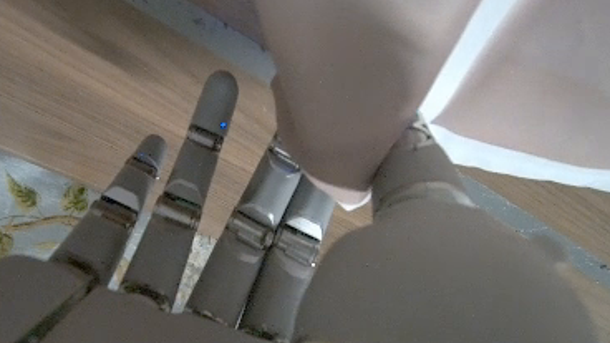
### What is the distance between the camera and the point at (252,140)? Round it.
about 24 centimeters

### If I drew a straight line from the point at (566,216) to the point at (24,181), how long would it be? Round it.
about 45 centimeters

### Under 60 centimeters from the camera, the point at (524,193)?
yes

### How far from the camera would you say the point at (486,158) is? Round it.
about 18 centimeters

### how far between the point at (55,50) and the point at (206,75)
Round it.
about 9 centimeters

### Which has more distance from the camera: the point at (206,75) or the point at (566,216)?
the point at (566,216)

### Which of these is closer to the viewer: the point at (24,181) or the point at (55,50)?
the point at (55,50)

